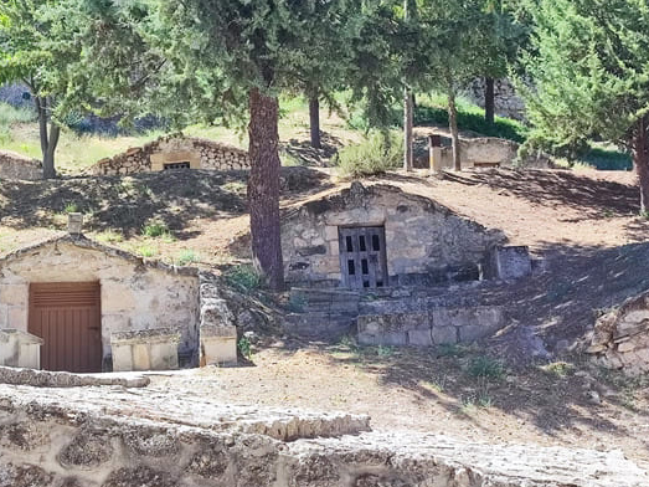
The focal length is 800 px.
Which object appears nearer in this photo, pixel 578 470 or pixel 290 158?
pixel 578 470

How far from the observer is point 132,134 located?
33226mm

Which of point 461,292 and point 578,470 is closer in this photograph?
point 578,470

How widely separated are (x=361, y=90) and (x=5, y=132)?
23.7 metres

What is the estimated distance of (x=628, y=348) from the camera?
868cm

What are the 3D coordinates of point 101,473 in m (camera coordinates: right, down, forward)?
(-0.76, 0.78, 2.71)

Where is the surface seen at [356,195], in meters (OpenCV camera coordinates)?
(0.58, -0.87, 14.50)

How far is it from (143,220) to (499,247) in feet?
23.7

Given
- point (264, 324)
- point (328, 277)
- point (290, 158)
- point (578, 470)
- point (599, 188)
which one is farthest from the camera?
point (290, 158)

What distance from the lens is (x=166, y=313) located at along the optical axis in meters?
10.6

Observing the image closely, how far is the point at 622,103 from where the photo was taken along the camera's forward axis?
14.6 meters

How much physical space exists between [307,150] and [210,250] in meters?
12.0

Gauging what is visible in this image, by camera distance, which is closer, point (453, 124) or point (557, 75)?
point (557, 75)

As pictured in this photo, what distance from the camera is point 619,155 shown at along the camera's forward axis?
2616 cm

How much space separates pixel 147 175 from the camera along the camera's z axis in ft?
62.4

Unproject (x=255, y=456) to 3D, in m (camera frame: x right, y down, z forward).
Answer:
(-0.25, 0.77, 2.93)

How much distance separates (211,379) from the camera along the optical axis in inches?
311

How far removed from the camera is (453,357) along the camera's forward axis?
29.6 feet

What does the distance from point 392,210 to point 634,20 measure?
552cm

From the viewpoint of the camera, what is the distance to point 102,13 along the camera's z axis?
1142cm

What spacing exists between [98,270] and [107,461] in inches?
321

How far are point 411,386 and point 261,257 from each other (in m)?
4.68

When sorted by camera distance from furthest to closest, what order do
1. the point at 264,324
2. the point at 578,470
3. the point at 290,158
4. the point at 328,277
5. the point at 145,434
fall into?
1. the point at 290,158
2. the point at 328,277
3. the point at 264,324
4. the point at 578,470
5. the point at 145,434
